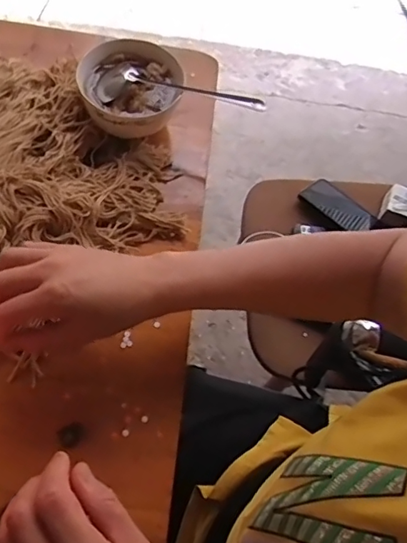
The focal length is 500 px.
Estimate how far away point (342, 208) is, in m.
0.857
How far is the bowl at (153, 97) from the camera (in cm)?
53.4
